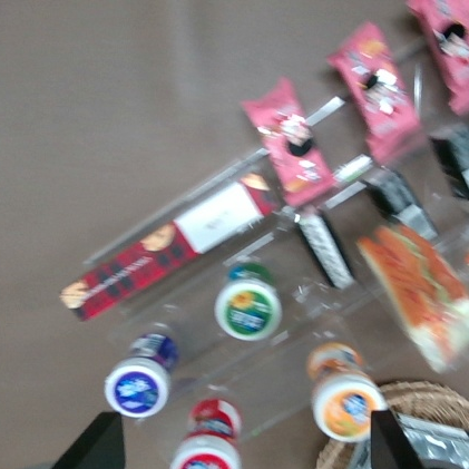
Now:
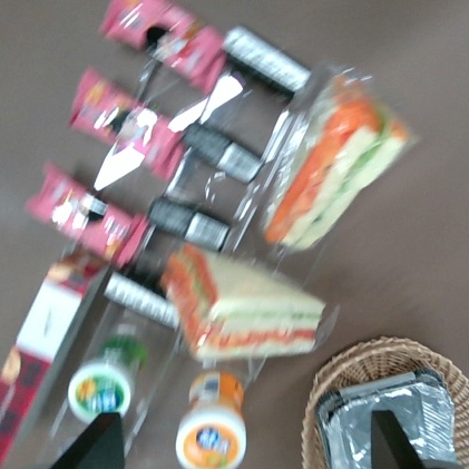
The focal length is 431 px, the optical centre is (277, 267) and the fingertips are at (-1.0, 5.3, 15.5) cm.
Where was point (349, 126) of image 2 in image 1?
out of view
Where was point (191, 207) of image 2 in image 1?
[413, 195]
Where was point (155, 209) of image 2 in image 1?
[390, 179]
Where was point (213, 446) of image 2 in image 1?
[354, 413]
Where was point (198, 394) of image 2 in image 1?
[343, 362]
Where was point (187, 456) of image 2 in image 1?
[325, 411]
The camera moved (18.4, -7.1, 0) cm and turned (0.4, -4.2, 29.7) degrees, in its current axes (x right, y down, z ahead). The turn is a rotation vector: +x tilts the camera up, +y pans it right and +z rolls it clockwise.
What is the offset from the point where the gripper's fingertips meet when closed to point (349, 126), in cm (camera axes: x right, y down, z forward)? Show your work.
Same point in image 1: out of view, so can't triangulate
Depth by eye ≈ 27.1 cm
Right of the camera = (x - centre x) · depth / focal length = (349 - 277) · 27.1 / 431 = 4.5 cm
Down from the camera = (y - centre y) · depth / focal length = (126 - 267) · 27.1 / 431 = -8.9 cm
From the fingertips = (right, down, depth) - fingertips = (4.5, -8.9, 27.1) - (-1.0, 5.3, 15.5) = (5.5, -14.2, 11.6) cm
Would closing now pinch that exact spot? no
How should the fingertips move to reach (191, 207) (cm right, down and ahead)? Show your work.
Same point in image 1: (413, 195)
Lens distortion: small
With the camera's turn undone = (413, 195) rotated by (-0.4, 4.2, -29.7) degrees = (392, 129)
Parallax in x = 392 - 191 = 201 px
Pixels from centre = 392 - 277 = 115 px
Depth = (focal length · move right - pixels from centre · move ahead) / parallax = (431 · 18.4 - 115 · 0) / 201 = (7930.4 - 0) / 201 = 7930.4 / 201 = 39.5 cm
Right of the camera = (x - centre x) · depth / focal length = (191 - 277) · 39.5 / 431 = -7.9 cm
Down from the camera = (y - centre y) · depth / focal length = (207 - 267) · 39.5 / 431 = -5.5 cm
From the fingertips = (right, down, depth) - fingertips = (-7.9, -5.5, 39.5) - (-1.0, 5.3, 15.5) = (-6.9, -10.8, 24.0) cm
Would closing now pinch that exact spot? no
